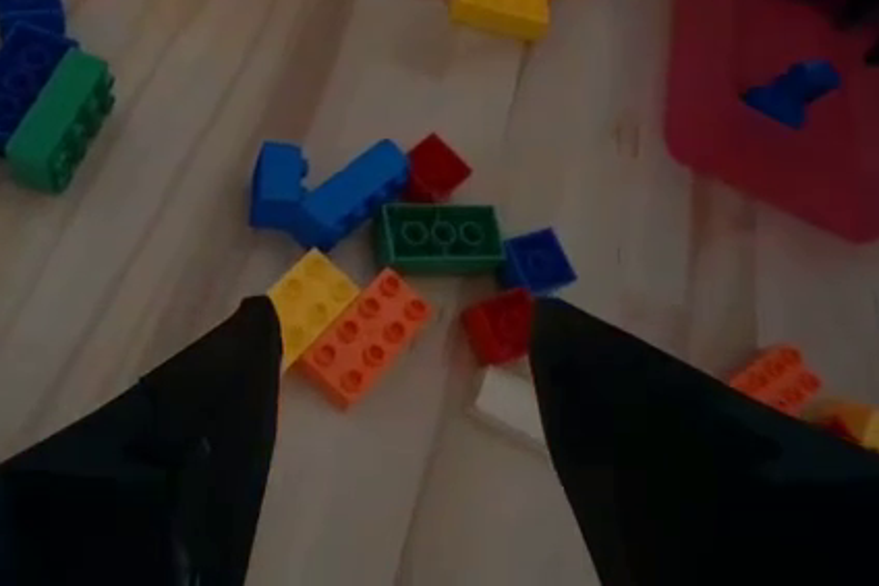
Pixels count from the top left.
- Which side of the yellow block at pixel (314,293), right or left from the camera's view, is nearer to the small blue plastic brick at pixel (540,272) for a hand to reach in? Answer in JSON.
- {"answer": "right"}
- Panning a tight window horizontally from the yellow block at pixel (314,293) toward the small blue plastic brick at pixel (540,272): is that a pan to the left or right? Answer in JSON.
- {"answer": "right"}
